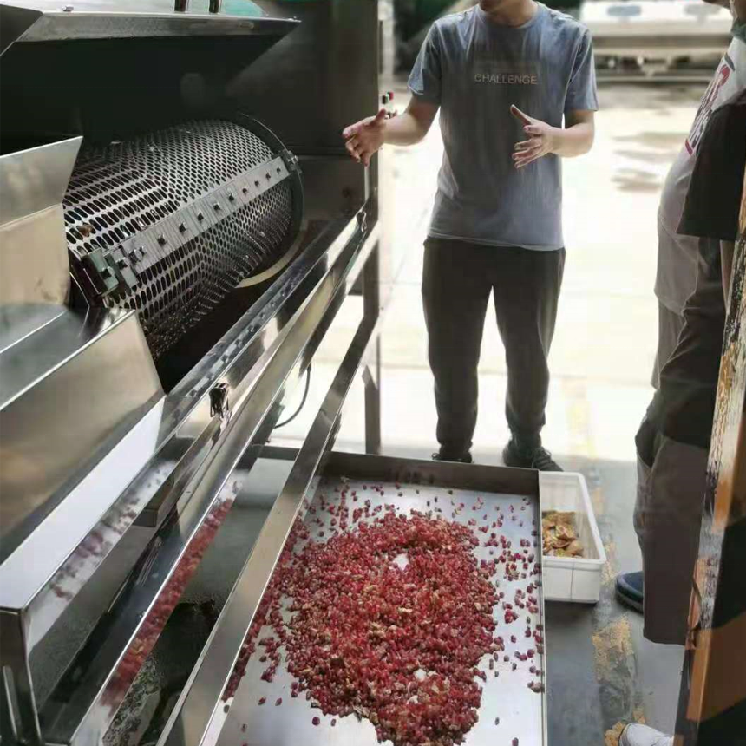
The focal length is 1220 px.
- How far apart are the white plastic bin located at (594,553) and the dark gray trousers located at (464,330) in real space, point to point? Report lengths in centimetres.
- roughly 99.1 cm
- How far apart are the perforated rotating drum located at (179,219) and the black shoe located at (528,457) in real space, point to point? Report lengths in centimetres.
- roughly 221.1 cm
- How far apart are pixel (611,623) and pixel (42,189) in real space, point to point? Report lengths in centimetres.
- roughly 258.2 cm
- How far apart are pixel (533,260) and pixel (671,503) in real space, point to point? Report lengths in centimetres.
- roughly 125.9 cm
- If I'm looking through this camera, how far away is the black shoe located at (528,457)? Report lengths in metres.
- Estimated at 4.921 m.
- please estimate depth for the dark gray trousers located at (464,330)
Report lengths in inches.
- The camera is 184.0 in from the dark gray trousers located at (464,330).
